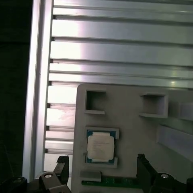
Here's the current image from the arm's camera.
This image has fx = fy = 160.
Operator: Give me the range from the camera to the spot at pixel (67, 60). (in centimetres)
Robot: 28.4 centimetres
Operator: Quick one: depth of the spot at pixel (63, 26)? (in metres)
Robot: 0.285 metres
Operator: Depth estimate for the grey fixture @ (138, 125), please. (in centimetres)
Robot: 27.4 centimetres
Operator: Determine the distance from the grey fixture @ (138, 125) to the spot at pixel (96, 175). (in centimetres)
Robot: 10.7 centimetres
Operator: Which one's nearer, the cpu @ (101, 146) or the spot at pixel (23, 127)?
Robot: The cpu @ (101, 146)
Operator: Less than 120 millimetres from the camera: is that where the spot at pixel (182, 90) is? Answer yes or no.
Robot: No
